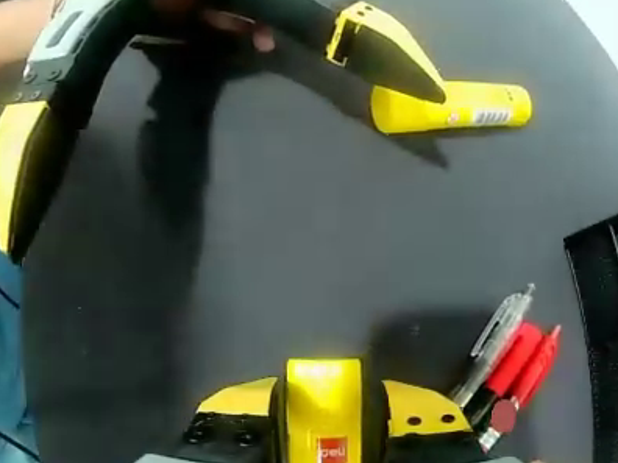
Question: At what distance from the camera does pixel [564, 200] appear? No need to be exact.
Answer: 18cm

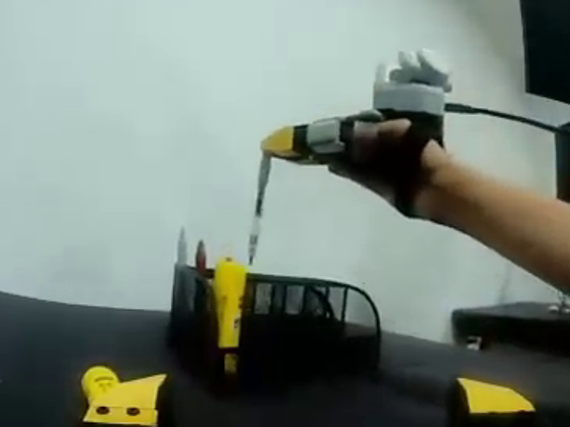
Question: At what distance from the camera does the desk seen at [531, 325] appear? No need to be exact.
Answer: 86cm

